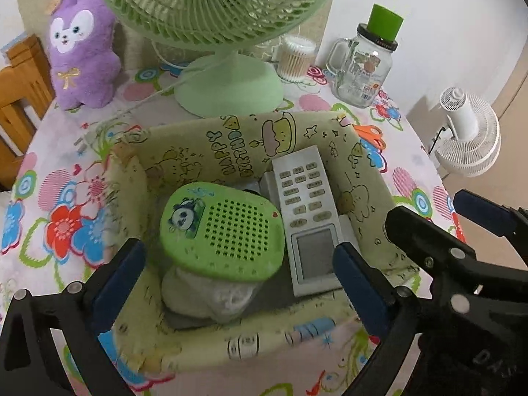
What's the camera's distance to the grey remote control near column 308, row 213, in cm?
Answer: 17.0 cm
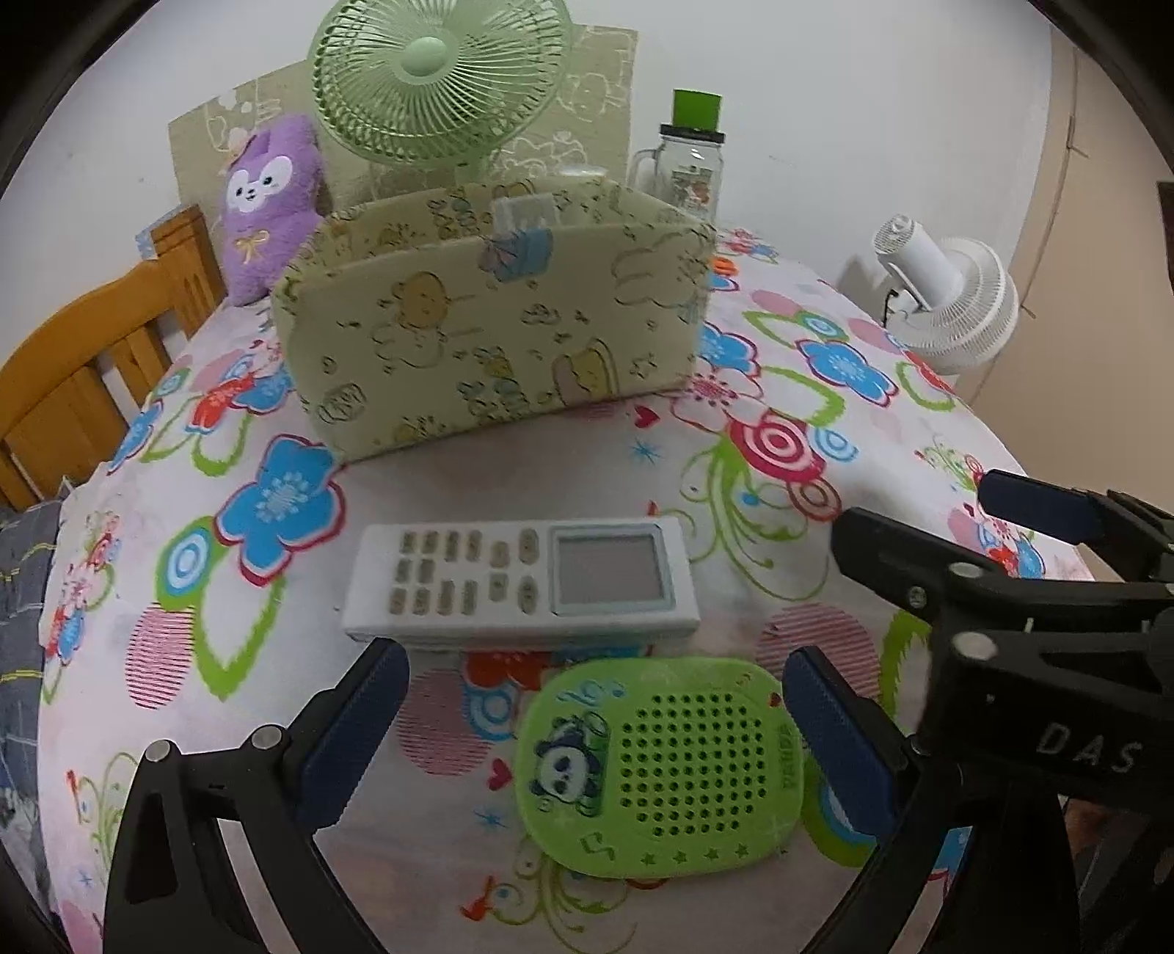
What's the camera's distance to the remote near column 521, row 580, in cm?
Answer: 14.9 cm
